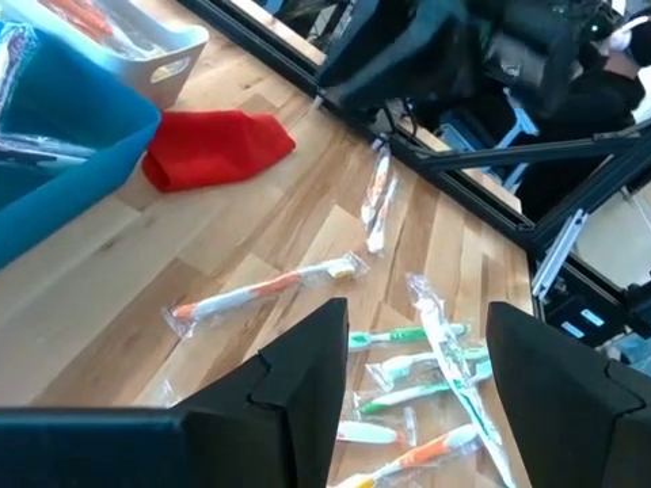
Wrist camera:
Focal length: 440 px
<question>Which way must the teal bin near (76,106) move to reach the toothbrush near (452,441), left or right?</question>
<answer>Right</answer>
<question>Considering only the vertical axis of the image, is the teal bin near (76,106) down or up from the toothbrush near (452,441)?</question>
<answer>Up</answer>
